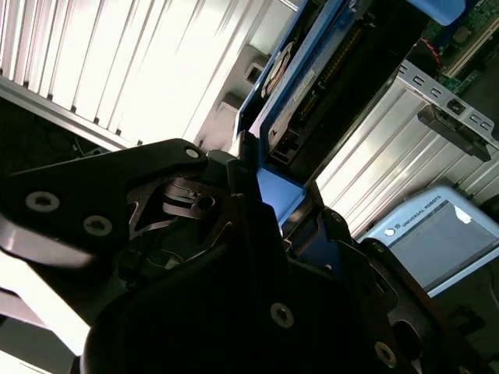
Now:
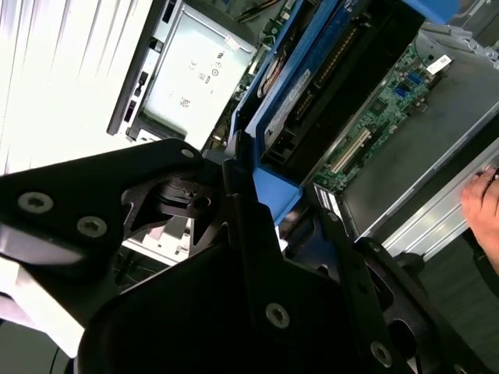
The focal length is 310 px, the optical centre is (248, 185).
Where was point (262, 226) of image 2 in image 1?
on the gripper
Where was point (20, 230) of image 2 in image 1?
on the gripper
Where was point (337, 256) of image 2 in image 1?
on the gripper
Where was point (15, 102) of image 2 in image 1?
out of view
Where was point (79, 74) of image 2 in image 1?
out of view
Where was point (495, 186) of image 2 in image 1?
out of view
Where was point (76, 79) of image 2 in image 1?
out of view
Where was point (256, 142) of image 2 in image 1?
moved
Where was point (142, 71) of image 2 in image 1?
out of view
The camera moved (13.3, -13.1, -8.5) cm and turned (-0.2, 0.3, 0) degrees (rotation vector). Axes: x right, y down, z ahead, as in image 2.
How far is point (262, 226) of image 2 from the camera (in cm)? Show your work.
In image 1: it moves with the camera, so can't triangulate
Depth: about 9.0 cm
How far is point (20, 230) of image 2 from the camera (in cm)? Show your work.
In image 1: it moves with the camera, so can't triangulate
Depth: about 6.1 cm
